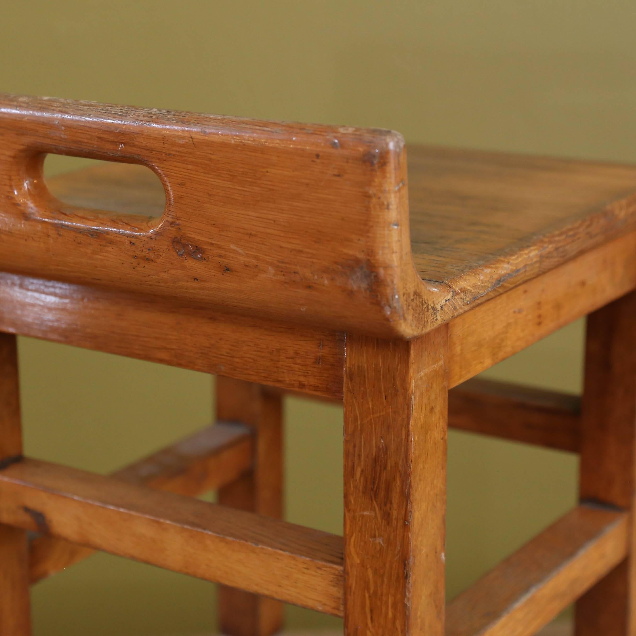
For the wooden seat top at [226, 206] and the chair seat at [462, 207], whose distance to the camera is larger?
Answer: The chair seat
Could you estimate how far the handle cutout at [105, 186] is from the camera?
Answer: 111.5 centimeters
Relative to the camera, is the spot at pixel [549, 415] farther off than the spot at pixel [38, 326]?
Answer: Yes
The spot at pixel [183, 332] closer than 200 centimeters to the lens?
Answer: Yes
